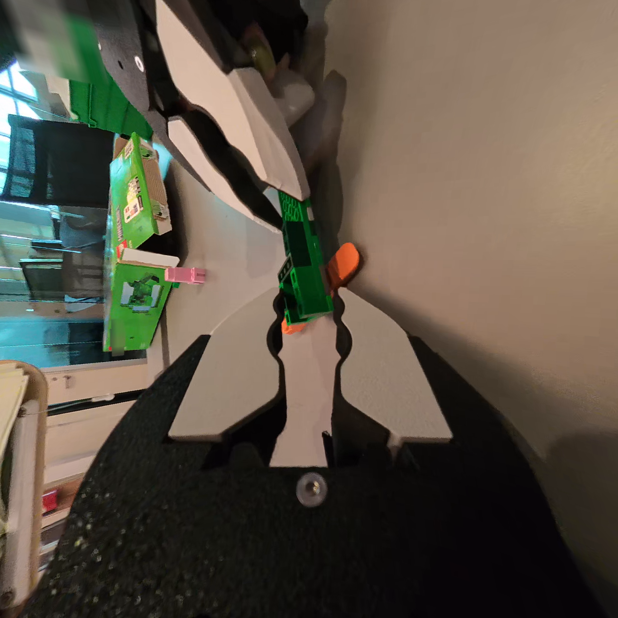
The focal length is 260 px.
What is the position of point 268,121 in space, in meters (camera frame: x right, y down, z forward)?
(-0.017, -0.082, 0.113)

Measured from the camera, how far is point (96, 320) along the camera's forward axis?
3297 mm

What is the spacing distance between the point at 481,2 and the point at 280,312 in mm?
142

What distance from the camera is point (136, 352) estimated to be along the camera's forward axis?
363.7 cm

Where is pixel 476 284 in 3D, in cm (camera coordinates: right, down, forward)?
(6.3, -0.9, 9.7)

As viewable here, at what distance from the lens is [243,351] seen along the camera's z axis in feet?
0.29

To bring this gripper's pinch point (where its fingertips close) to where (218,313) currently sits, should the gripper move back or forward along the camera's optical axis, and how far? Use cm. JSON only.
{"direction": "forward", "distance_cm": 13.7}

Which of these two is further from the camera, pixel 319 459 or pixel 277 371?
pixel 319 459

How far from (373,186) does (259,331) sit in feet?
0.31

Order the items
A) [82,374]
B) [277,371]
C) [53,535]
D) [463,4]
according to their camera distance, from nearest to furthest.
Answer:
1. [277,371]
2. [463,4]
3. [53,535]
4. [82,374]

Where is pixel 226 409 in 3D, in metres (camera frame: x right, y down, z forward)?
(-0.022, 0.027, 0.069)

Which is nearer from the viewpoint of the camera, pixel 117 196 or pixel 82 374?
pixel 117 196

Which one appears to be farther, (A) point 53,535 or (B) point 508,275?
(A) point 53,535

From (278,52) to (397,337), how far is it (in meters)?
0.15

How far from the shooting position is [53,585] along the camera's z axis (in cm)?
4.1

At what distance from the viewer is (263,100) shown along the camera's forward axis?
4.39 inches

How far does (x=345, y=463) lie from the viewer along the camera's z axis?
0.14 metres

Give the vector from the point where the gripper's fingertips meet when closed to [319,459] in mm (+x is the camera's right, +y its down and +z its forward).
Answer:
(6, 102, 15)

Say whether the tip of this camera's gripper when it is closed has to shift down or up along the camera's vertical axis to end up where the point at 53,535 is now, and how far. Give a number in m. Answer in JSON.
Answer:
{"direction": "down", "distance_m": 1.654}

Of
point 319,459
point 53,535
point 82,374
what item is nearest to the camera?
point 319,459

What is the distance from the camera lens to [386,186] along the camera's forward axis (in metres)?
0.13

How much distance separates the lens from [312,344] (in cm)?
16.6

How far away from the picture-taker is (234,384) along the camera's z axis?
0.07 metres

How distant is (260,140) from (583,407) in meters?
0.15

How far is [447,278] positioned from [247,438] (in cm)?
9.3

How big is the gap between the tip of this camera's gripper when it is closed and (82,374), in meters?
3.98
